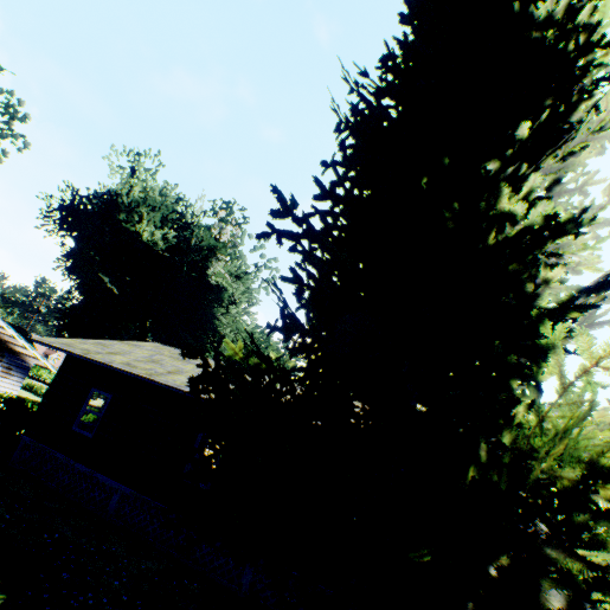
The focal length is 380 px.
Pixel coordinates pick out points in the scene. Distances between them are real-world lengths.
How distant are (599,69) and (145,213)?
84.3 ft

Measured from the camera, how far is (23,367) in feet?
63.4

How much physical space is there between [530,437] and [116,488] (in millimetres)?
12209

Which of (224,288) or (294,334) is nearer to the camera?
(294,334)

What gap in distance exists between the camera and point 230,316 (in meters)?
31.1

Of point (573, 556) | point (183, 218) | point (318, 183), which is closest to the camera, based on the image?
point (573, 556)

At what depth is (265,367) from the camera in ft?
28.8

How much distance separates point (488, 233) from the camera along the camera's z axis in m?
5.28

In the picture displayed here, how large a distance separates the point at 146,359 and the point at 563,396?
46.0 feet

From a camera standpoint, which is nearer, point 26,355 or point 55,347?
point 55,347

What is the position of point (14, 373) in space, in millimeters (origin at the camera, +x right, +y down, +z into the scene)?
(-15400, 3651, 19007)

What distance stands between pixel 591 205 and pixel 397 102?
4480 millimetres

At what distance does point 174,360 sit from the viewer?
15.9 meters

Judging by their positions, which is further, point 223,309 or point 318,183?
point 223,309

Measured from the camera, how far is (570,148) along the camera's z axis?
738 cm

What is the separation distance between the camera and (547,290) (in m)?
5.49

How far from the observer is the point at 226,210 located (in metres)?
32.9

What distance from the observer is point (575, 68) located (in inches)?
299

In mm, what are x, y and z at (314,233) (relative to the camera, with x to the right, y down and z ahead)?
(172, -1557, 8543)

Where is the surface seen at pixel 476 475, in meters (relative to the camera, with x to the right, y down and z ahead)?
(1.78, 1.79, 3.99)

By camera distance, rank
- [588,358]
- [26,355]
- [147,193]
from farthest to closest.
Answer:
[147,193] > [26,355] > [588,358]

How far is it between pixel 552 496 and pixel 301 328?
14.5 ft

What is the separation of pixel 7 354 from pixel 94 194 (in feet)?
44.6
